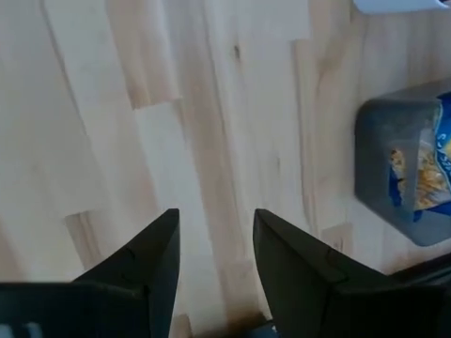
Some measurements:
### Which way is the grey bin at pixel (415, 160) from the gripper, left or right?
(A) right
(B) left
(A)

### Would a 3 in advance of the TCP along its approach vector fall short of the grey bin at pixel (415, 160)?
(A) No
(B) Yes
(B)

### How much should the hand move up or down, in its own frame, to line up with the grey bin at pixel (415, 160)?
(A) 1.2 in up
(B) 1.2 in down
(B)

